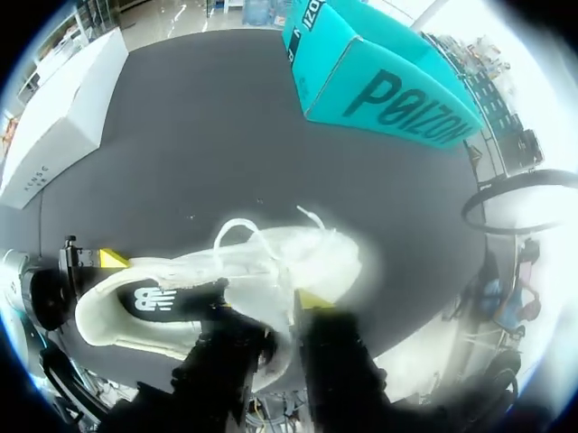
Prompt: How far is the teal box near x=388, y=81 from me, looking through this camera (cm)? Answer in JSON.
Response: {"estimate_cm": 15.9}

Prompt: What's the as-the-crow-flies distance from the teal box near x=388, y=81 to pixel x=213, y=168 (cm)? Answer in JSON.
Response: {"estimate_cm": 24.4}

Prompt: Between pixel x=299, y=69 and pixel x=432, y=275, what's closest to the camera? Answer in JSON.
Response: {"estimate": "pixel x=299, y=69"}

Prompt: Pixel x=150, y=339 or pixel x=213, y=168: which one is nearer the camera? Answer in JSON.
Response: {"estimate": "pixel x=150, y=339"}

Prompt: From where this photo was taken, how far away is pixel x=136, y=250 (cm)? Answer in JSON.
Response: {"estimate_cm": 18.5}

